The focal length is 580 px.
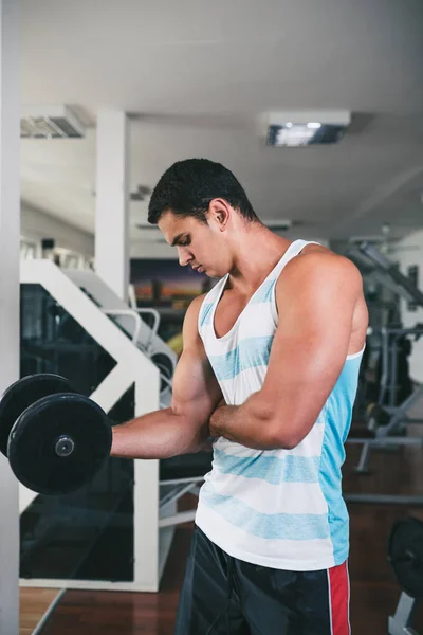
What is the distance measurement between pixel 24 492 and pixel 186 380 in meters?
1.27

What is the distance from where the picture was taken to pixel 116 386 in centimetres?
216

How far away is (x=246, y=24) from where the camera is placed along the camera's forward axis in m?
2.37

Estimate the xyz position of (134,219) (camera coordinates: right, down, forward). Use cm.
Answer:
(-106, -136, 802)

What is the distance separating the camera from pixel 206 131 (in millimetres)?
3990

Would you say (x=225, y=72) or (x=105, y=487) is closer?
(x=105, y=487)

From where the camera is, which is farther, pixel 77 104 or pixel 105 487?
pixel 77 104

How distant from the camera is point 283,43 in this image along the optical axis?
254 centimetres

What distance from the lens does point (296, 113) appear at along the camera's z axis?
3.47m

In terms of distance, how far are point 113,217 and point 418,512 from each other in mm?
2391

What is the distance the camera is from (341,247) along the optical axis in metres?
11.0

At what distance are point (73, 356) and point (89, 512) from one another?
61cm

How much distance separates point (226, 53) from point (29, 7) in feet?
2.86

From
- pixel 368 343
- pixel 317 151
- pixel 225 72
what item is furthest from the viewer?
pixel 368 343

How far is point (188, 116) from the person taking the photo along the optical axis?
3.63 m

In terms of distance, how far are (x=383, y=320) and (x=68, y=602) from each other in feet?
29.4

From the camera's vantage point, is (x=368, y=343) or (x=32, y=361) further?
(x=368, y=343)

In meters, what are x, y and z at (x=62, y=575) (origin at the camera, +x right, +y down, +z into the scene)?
(-0.57, 0.99, 2.22)

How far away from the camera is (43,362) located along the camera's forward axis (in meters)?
2.17

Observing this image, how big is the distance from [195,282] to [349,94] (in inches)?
288

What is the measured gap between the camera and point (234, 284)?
1.08 metres

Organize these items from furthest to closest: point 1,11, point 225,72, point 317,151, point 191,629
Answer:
1. point 317,151
2. point 225,72
3. point 1,11
4. point 191,629

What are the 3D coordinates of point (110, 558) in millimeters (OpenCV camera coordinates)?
(-390, 929, 2230)
